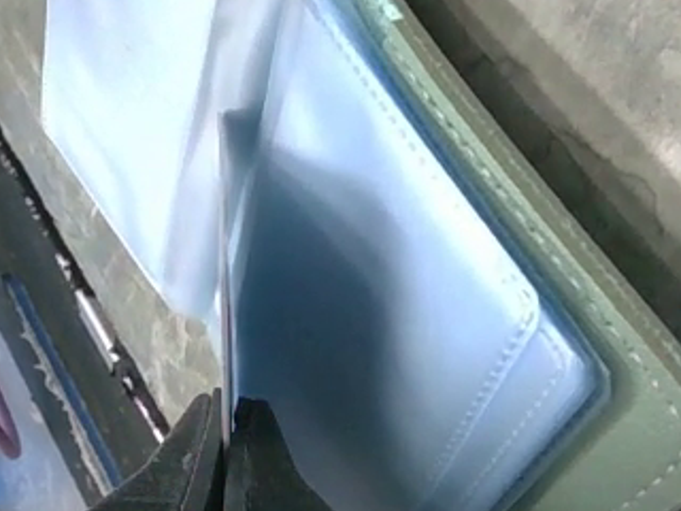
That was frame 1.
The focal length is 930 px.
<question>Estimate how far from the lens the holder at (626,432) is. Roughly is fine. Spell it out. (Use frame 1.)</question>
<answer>ten centimetres</answer>
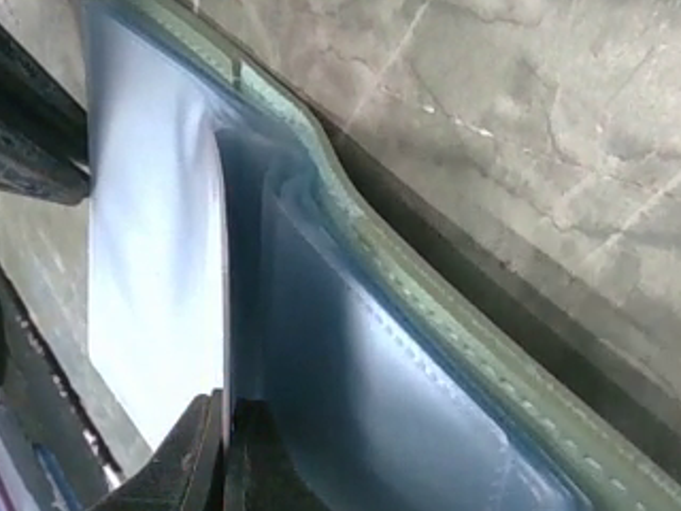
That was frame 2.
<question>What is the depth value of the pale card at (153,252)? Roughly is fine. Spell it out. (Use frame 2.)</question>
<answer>eighteen centimetres</answer>
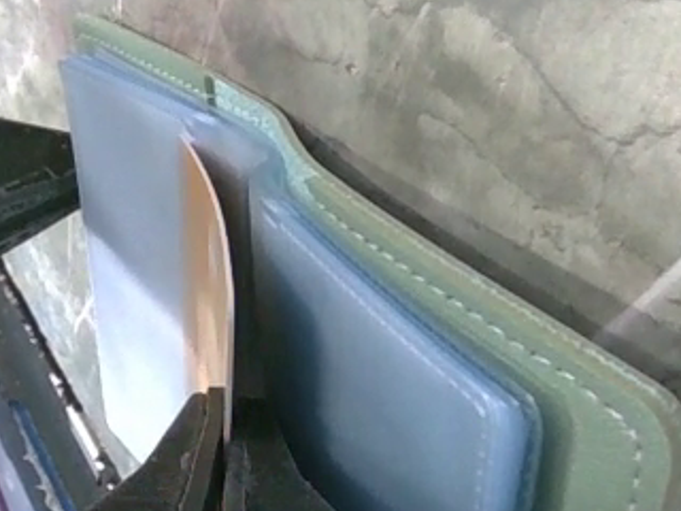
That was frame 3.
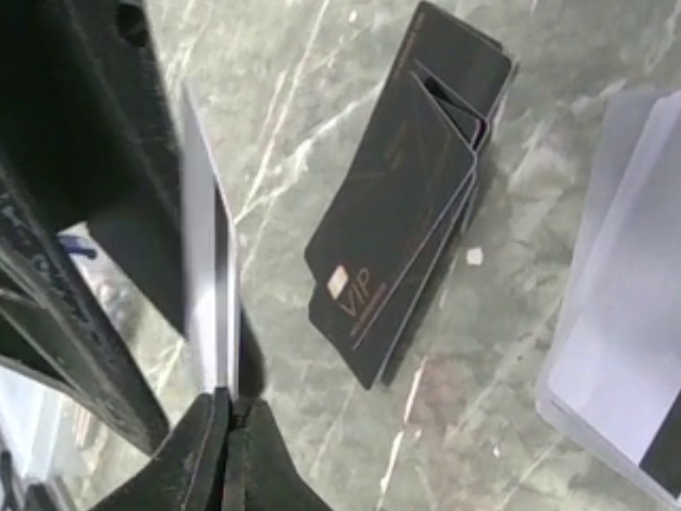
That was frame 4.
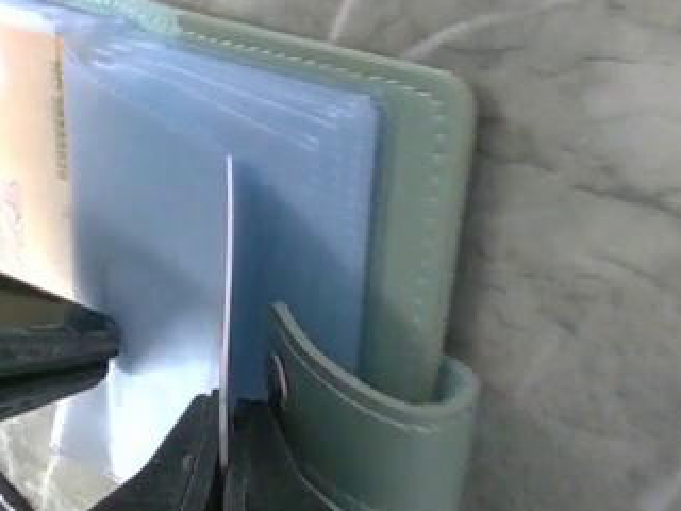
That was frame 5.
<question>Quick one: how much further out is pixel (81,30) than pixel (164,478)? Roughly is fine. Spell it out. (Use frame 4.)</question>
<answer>eight centimetres</answer>
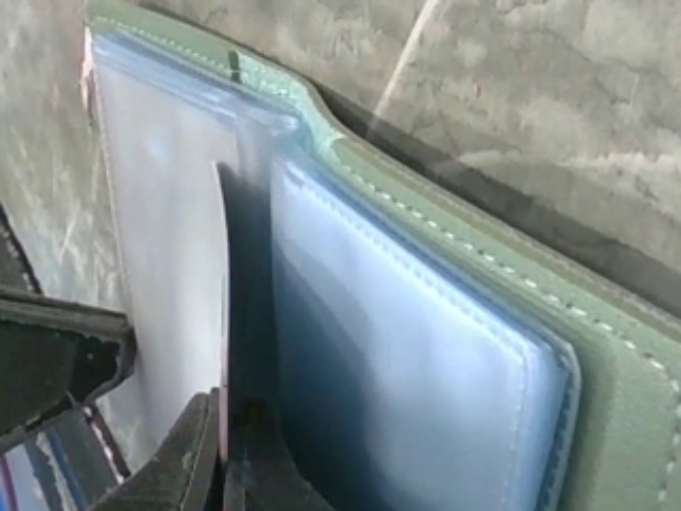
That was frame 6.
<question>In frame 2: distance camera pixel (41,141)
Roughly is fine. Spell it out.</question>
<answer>eighteen centimetres</answer>
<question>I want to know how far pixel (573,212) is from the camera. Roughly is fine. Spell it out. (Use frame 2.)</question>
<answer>ten centimetres</answer>
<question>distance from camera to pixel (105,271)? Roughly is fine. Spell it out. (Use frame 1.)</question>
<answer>twenty-six centimetres</answer>
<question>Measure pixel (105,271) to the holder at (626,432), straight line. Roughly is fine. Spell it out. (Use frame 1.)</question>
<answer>nineteen centimetres</answer>
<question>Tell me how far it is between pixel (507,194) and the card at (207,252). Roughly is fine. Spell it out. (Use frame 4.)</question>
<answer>thirteen centimetres</answer>
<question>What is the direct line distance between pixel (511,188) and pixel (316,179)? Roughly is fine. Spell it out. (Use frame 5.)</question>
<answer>three centimetres</answer>
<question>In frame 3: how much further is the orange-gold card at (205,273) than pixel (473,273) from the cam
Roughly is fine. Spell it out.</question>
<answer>six centimetres</answer>
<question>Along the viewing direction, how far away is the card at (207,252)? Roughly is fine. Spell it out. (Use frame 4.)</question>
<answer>nineteen centimetres</answer>
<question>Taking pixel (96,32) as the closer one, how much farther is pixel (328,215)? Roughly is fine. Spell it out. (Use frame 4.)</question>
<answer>seventeen centimetres</answer>
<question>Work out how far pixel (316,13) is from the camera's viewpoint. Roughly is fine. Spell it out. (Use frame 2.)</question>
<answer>thirteen centimetres</answer>
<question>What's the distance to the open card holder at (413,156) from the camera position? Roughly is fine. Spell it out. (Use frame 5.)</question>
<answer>thirteen centimetres</answer>
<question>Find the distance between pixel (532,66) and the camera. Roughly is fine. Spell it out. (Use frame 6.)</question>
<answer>ten centimetres</answer>
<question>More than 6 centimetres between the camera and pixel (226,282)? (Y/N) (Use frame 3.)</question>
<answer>Y</answer>
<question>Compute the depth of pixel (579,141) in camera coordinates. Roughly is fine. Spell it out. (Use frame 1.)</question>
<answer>ten centimetres</answer>
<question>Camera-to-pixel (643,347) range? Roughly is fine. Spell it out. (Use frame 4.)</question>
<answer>twenty-three centimetres</answer>
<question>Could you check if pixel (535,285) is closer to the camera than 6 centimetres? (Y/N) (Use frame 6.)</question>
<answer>N</answer>
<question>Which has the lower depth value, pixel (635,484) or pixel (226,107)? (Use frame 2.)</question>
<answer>pixel (635,484)</answer>
